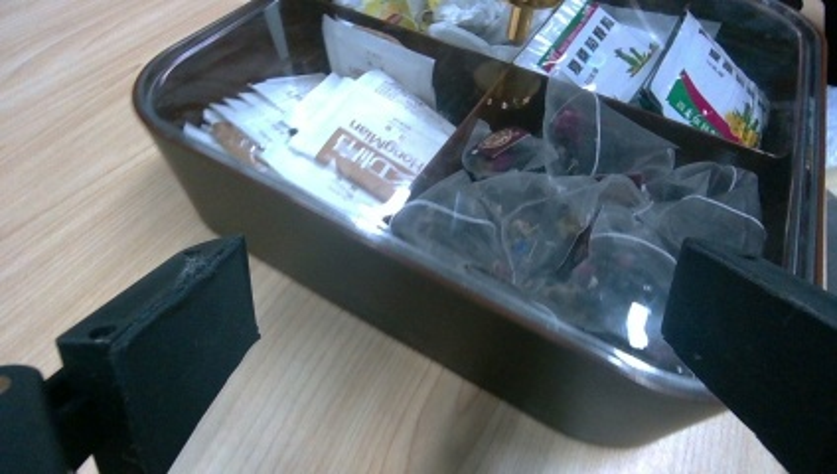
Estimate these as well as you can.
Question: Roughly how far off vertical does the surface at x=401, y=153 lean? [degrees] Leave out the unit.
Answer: 73

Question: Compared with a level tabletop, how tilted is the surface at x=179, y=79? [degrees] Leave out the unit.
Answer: 88

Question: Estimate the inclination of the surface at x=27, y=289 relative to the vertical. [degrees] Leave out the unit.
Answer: 90

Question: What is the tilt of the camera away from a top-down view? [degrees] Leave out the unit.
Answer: 36

